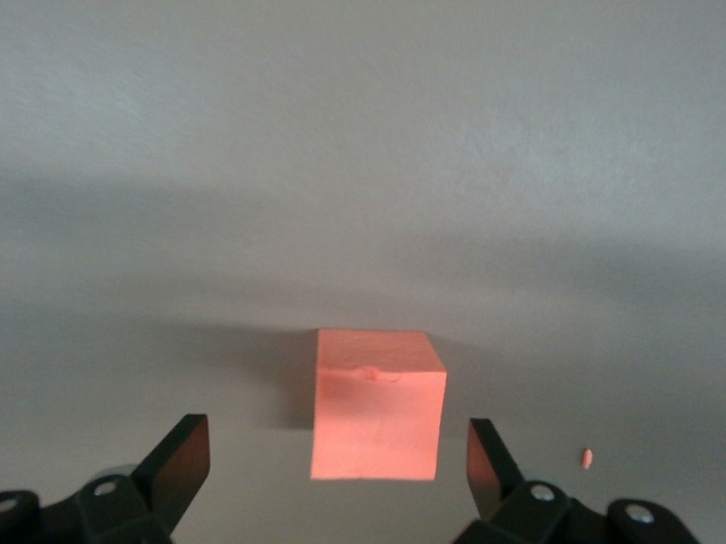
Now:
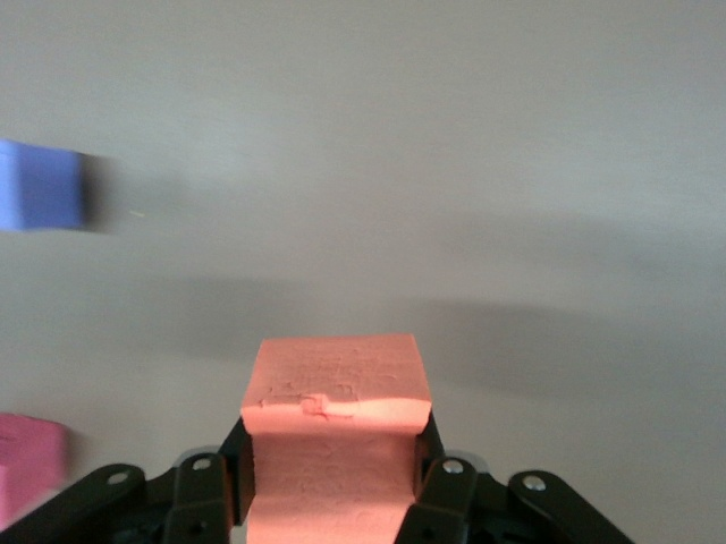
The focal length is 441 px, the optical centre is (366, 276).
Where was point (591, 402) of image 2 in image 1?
[261, 271]
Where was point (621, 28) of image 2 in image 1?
out of view
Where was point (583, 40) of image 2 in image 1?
out of view
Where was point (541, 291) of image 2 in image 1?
[168, 100]
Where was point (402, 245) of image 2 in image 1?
out of view
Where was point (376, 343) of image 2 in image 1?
moved
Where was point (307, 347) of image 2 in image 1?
moved
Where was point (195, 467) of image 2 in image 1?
on the gripper
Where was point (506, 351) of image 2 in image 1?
[129, 194]
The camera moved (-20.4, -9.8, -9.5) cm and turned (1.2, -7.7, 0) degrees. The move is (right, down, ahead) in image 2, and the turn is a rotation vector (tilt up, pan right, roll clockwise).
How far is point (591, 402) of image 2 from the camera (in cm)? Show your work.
In image 1: (261, 271)
Lens distortion: small
Without the rotation = (261, 271) rotated by (-1.2, 7.7, 0) degrees = (322, 280)
Shift in x = 322 - 591 = -269 px
Pixels from centre = 322 - 366 = -44 px
Depth = (focal length * move right - pixels from centre * move ahead) / shift = (441 * (-20.4) - (-44) * (-9.5)) / (-269) = (-8996.4 - 418) / (-269) = -9414.4 / (-269) = 35.0 cm
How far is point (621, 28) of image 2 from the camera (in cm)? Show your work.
In image 1: out of view, so can't triangulate
Depth: about 29.8 cm
